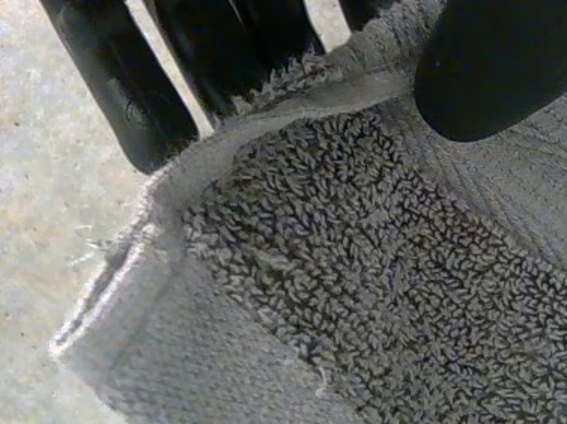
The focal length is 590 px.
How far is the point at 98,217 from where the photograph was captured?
23.17 inches

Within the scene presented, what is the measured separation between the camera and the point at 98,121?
1.922ft

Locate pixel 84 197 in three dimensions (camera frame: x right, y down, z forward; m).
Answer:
(-0.193, -0.015, 0.586)

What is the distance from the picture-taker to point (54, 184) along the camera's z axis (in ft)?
1.908

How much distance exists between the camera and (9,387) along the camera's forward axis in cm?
58.1

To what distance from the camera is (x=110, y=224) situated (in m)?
0.590

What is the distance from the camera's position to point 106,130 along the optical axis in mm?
587

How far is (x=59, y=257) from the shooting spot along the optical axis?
584mm

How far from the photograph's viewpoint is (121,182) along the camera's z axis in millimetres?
591

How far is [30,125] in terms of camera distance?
1.891 feet
